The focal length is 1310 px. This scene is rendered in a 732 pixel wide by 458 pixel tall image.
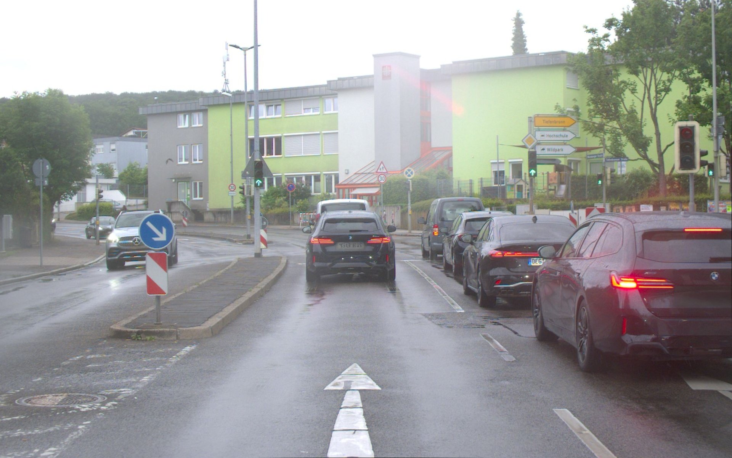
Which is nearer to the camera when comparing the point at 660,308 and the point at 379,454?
the point at 379,454

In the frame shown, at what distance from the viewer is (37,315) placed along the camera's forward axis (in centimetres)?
1511

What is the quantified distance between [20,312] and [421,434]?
7.73m

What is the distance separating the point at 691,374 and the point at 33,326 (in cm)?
775

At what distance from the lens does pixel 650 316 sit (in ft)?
36.7

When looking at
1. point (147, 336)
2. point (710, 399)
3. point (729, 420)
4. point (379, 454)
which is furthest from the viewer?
point (147, 336)

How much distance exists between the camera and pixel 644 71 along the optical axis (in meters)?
71.8

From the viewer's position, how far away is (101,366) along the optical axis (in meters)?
12.5

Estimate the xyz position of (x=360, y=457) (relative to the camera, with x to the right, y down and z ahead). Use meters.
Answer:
(-0.02, 1.41, 7.96)

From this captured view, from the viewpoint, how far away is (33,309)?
1531 cm

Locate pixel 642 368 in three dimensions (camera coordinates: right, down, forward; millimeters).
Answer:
(2385, 1225, 11184)

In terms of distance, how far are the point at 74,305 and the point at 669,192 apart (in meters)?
65.4

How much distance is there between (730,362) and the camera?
1127 cm

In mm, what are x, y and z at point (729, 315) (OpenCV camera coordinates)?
(3123, 771, 11164)

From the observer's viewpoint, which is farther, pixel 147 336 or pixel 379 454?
pixel 147 336

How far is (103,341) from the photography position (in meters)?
15.2

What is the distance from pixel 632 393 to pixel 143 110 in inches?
280

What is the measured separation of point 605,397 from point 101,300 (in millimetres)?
6663

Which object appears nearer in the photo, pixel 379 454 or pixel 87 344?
pixel 379 454

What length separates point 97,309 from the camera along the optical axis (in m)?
15.3

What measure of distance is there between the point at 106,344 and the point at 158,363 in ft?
9.59

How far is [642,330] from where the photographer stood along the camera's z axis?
36.3ft

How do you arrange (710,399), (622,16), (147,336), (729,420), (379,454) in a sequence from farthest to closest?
1. (622,16)
2. (147,336)
3. (710,399)
4. (729,420)
5. (379,454)
